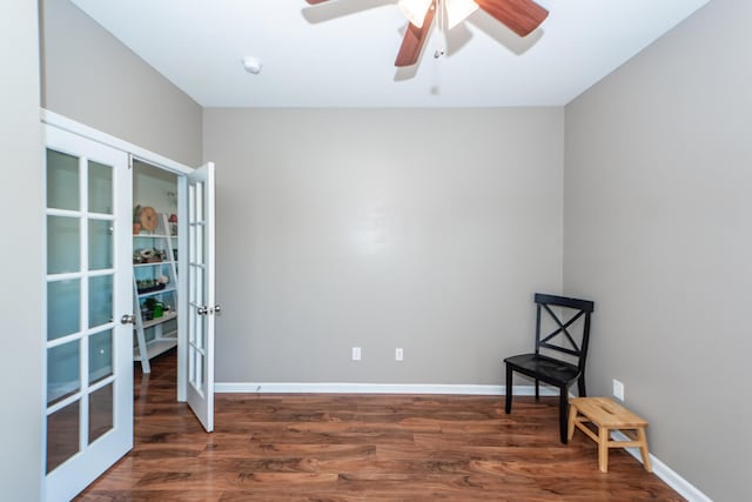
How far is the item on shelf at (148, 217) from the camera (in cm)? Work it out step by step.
Edges: (148, 206), (148, 232)
True span ≈ 32.7 cm
Span in the image = 232 − 206 = 26 px
Focal length ≈ 300 px
Depth = focal length × true span ÷ span in the image = 300 × 32.7 ÷ 26 = 377.3 cm
